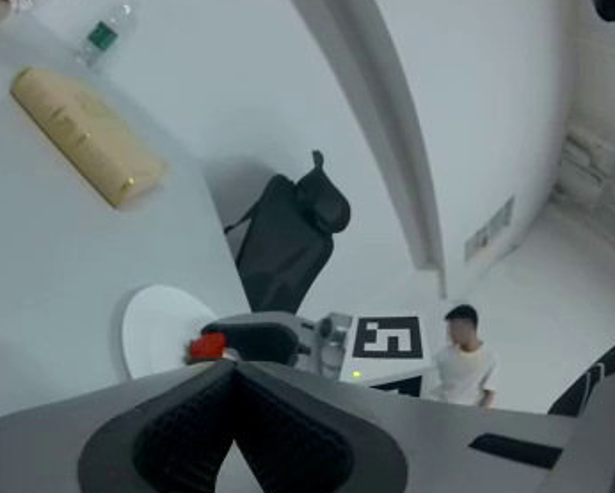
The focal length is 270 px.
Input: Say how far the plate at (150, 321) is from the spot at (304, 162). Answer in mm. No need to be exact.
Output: 937 mm.
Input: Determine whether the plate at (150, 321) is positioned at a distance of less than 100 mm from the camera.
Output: No.
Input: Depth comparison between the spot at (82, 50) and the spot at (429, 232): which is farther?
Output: The spot at (429, 232).
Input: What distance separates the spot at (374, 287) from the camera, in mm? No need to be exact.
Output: 1982 mm.
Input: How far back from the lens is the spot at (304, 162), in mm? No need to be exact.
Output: 1041 mm.
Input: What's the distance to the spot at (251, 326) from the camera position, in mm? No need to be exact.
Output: 261 mm.
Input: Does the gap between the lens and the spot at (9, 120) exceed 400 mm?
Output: No.
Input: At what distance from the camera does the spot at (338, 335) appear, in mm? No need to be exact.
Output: 232 mm.
